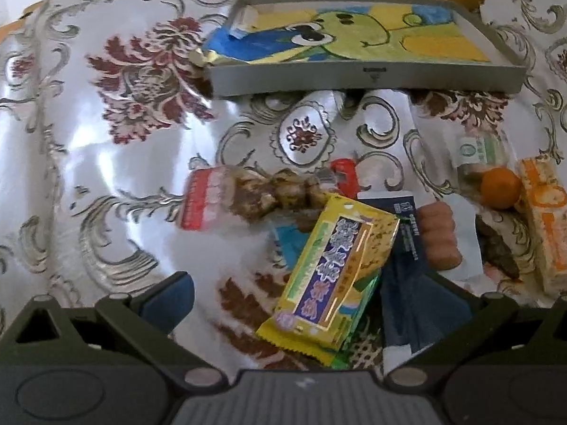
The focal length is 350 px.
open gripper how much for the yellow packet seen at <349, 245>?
It's about 4.5 cm across.

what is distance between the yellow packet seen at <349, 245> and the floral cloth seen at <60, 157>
Close to 22.9 cm.

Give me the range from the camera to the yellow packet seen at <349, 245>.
The yellow packet seen at <349, 245> sits about 21.6 cm away.

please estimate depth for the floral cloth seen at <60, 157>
About 22.6 cm.

